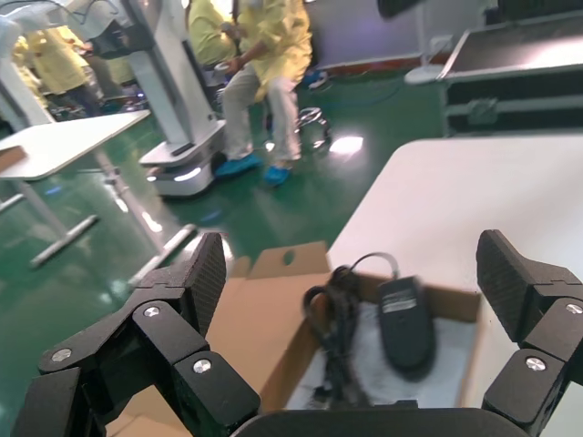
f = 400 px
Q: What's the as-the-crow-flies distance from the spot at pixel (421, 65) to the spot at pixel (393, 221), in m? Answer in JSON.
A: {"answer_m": 2.89}
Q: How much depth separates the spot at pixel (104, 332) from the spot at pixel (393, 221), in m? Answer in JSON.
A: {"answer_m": 0.51}
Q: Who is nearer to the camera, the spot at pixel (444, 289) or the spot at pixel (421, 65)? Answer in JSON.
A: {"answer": "spot at pixel (444, 289)"}
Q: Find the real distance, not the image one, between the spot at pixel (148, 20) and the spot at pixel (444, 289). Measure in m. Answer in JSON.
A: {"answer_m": 2.32}
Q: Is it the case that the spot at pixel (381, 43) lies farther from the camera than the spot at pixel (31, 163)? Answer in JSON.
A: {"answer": true}
